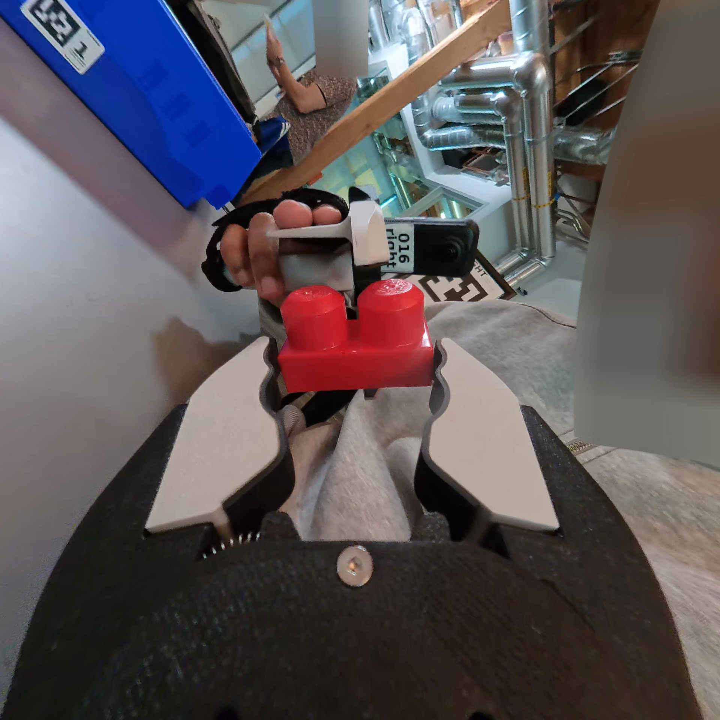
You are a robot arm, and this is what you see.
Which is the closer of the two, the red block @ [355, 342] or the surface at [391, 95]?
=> red block @ [355, 342]
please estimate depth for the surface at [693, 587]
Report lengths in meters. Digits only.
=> 0.155
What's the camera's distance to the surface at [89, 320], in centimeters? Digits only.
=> 14.0
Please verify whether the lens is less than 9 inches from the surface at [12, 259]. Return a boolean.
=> True
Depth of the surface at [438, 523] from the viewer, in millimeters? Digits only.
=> 59
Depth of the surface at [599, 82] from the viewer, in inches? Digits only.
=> 94.9
